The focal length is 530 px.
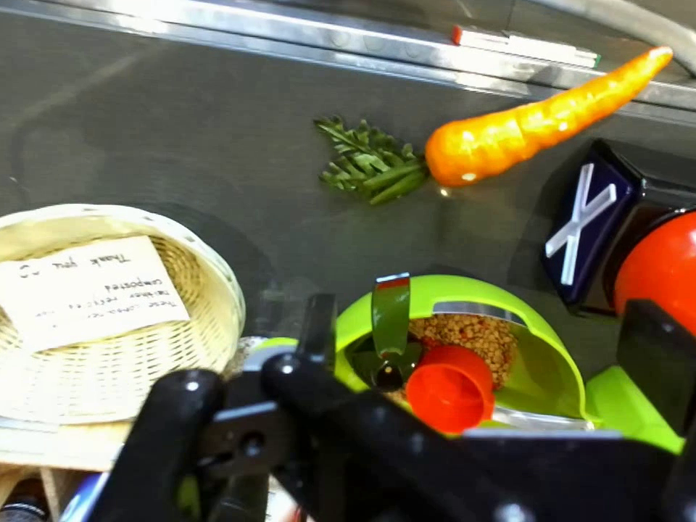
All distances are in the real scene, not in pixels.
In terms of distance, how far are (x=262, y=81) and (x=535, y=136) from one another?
0.548ft

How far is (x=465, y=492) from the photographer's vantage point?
7.1cm

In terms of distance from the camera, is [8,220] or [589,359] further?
[589,359]

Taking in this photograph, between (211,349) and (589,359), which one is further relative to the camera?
(589,359)

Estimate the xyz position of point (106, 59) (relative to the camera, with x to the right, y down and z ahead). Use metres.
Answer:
(-0.145, -0.121, 0.331)

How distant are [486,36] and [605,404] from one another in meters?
0.300

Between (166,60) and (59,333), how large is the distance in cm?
22.9

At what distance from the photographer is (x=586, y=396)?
44.1cm

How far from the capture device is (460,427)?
1.312ft

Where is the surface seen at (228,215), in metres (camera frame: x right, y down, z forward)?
(-0.084, -0.032, 0.383)

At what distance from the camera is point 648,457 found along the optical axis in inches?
3.46

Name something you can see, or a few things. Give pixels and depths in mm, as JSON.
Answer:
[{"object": "white basket", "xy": [100, 377], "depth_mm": 427}, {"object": "orange carrot", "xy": [527, 130], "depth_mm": 295}]

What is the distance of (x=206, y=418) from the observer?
0.101 metres

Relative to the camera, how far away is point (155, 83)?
33.7 centimetres

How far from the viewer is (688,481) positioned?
0.234 ft

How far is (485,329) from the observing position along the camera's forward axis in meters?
0.407

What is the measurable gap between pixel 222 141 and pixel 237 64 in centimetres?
5.1

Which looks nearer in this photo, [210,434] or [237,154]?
[210,434]
